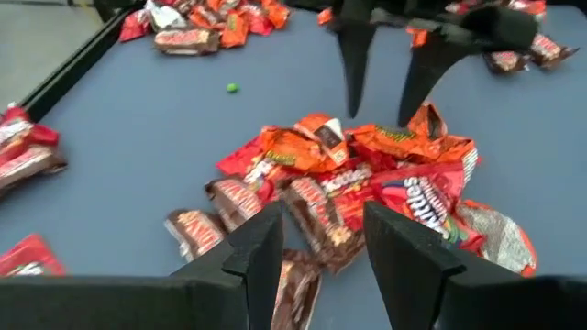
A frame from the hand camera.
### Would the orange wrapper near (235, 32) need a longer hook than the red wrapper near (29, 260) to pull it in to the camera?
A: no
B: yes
B

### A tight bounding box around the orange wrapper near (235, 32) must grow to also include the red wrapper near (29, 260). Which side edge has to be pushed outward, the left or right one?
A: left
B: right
A

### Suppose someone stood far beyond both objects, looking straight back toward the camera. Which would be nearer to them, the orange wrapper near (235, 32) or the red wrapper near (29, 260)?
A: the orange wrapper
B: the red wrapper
A

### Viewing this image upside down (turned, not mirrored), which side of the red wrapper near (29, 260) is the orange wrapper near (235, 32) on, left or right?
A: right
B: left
B

